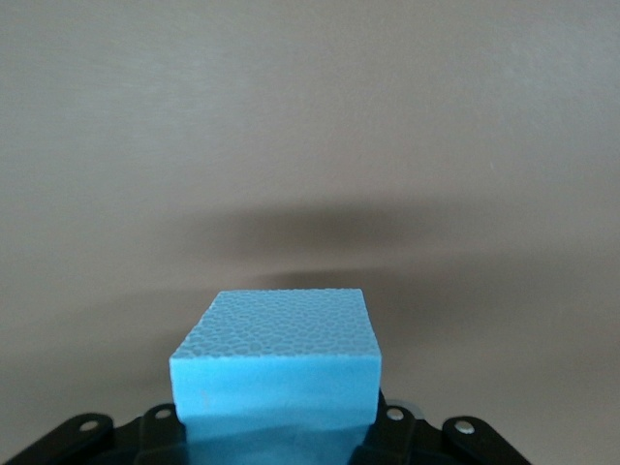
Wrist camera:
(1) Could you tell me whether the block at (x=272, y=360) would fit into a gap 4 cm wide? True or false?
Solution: False
